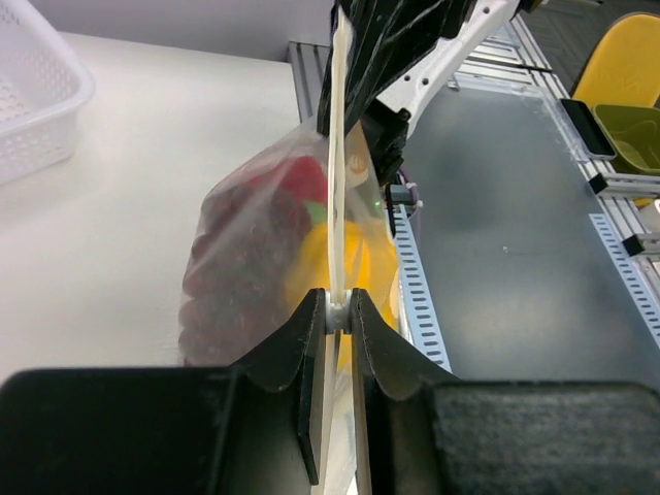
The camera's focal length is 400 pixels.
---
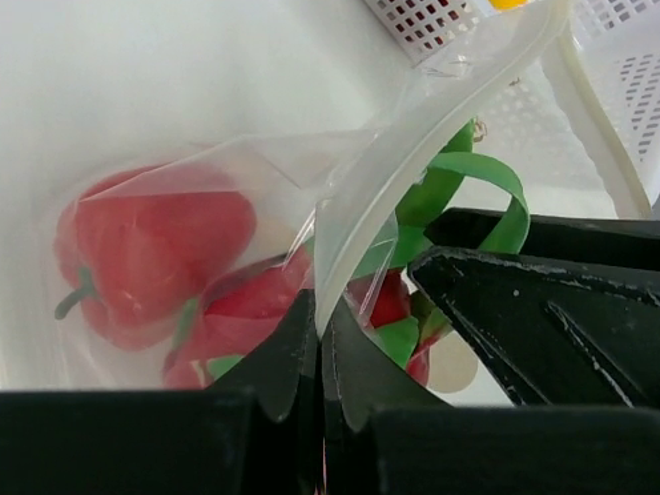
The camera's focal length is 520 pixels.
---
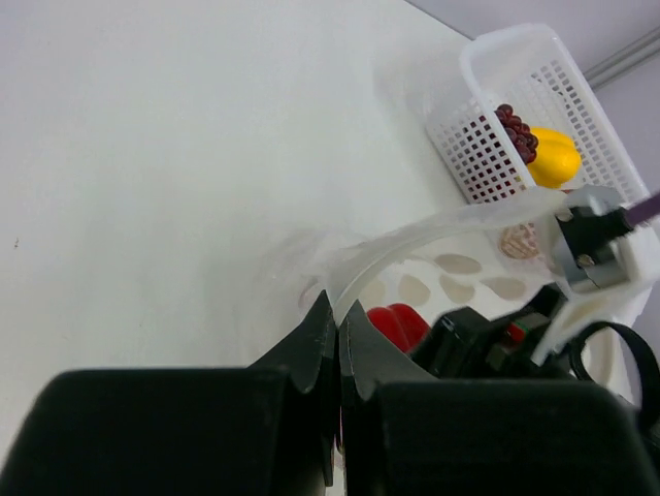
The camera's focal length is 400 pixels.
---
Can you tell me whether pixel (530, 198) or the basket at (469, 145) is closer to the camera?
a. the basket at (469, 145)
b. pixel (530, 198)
b.
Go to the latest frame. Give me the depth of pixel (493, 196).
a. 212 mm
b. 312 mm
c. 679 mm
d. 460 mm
d.
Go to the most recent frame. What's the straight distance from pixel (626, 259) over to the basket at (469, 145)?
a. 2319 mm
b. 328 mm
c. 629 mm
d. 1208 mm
b.
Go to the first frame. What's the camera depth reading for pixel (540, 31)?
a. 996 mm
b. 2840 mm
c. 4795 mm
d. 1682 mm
b.
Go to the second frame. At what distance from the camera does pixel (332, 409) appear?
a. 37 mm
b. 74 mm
b.
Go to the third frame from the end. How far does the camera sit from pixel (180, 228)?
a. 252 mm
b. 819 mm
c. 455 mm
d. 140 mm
c.
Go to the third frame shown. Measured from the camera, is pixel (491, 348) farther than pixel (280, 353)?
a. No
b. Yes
b.
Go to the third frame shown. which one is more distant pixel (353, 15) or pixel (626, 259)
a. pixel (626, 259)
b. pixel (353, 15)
b.
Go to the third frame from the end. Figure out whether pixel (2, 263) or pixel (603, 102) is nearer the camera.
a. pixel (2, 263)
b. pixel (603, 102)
a.
